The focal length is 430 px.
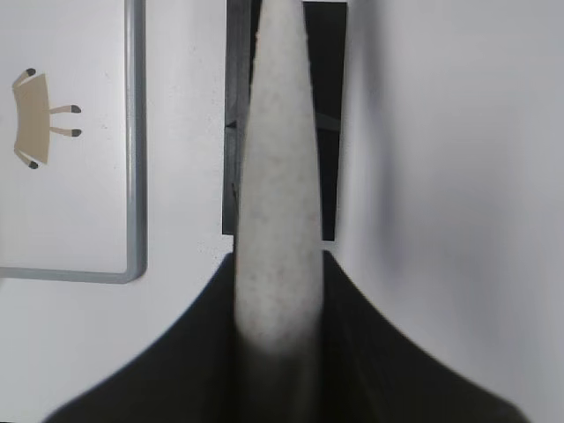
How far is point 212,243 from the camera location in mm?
308

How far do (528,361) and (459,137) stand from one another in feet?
0.542

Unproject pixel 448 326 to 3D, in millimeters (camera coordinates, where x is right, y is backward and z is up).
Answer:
(115, -305, -92)

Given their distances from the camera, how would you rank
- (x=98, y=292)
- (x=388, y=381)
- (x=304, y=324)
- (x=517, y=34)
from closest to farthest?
(x=388, y=381) < (x=304, y=324) < (x=517, y=34) < (x=98, y=292)

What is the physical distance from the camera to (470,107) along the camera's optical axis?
28.4 centimetres

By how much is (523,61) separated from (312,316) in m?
0.263

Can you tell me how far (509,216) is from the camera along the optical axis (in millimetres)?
292

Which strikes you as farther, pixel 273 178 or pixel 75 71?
pixel 75 71

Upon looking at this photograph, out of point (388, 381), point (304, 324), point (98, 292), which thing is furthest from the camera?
point (98, 292)

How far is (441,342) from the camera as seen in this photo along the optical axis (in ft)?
1.006

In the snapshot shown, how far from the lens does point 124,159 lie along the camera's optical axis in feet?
0.976

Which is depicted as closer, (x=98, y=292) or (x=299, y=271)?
(x=299, y=271)

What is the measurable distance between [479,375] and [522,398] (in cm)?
3.5

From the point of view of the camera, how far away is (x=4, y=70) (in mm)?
294

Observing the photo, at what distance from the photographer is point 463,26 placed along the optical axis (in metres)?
0.277

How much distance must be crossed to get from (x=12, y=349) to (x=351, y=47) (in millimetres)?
330

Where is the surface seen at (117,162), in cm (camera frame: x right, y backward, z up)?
(-11.4, -29.8, 2.3)

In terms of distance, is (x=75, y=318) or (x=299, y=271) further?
(x=75, y=318)

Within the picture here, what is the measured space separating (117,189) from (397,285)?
0.676ft

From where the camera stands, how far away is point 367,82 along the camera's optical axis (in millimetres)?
286

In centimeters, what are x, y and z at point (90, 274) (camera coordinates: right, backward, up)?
(-13.8, -31.1, -5.6)

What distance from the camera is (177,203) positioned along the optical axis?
1.001 ft

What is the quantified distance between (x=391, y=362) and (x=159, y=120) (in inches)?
10.34
